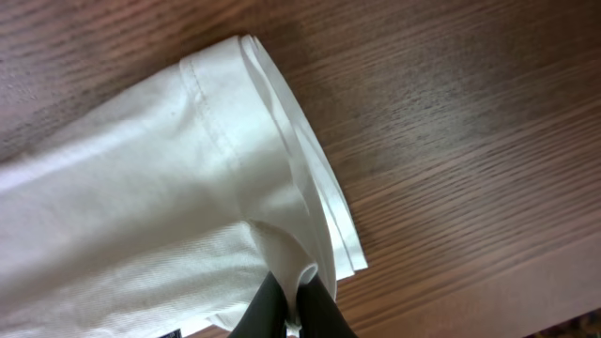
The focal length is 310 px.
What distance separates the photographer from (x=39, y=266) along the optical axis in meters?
0.170

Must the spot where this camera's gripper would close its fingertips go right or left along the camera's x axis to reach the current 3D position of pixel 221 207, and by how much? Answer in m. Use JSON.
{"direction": "left", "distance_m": 0.042}

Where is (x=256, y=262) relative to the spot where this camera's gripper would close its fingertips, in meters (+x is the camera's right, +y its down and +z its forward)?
(-0.026, 0.025, 0.100)

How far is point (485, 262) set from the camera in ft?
0.814

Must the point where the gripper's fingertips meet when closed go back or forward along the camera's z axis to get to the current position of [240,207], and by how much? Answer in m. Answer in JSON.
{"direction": "forward", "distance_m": 0.076}

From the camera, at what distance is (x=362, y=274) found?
227mm

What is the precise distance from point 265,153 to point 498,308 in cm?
28.5

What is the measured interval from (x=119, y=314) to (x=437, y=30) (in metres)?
0.249

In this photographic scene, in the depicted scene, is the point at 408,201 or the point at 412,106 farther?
the point at 408,201

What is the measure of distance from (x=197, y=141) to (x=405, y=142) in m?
0.113

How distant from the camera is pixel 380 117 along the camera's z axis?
6.44 inches

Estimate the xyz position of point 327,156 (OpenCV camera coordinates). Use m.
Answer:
(0.016, -0.006, 0.170)

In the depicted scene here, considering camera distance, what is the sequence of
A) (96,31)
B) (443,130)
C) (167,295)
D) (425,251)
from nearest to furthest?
(96,31), (443,130), (167,295), (425,251)

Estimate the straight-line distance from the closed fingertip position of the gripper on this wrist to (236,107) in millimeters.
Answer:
83

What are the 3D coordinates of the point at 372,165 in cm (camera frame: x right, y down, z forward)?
(4.4, -0.1, 17.8)

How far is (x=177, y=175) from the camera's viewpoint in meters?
0.156

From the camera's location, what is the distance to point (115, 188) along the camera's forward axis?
154 mm

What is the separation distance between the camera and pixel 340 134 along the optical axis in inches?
6.47

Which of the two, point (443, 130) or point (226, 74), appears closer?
point (226, 74)

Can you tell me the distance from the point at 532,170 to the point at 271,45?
0.632 ft

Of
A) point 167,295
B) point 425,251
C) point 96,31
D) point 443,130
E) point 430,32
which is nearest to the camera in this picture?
point 96,31

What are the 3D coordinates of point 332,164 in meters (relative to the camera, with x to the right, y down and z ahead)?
(0.020, -0.002, 0.173)

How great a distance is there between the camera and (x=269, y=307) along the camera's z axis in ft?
0.215

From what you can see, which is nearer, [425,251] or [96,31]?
[96,31]

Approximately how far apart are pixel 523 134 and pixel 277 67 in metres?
0.159

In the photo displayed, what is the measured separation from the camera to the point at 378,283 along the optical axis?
0.772 ft

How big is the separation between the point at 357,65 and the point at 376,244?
12.5cm
